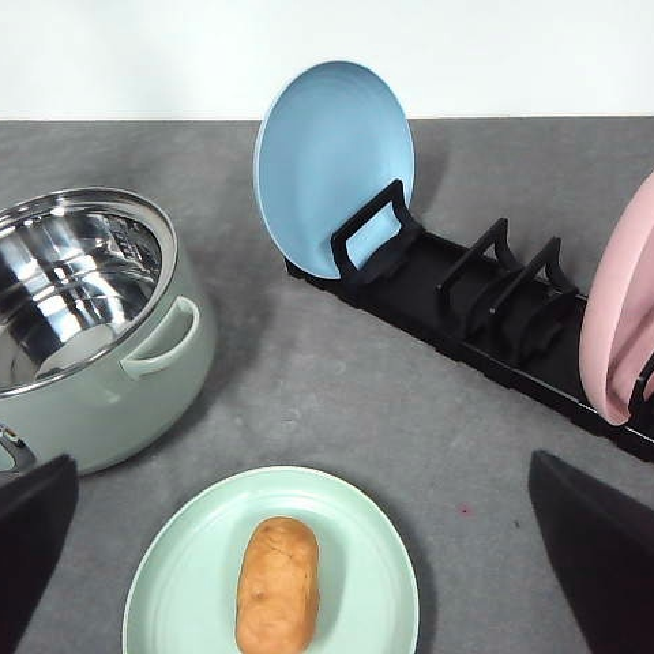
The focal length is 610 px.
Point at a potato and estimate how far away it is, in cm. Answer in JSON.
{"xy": [277, 585], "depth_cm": 39.1}
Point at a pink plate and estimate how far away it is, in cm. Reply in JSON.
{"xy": [653, 278], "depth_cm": 47.9}
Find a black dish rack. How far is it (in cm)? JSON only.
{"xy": [496, 307], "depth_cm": 48.5}
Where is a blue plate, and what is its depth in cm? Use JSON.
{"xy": [333, 150], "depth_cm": 60.2}
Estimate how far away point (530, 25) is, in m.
0.71
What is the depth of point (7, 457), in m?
0.46
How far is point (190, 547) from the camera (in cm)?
46.1
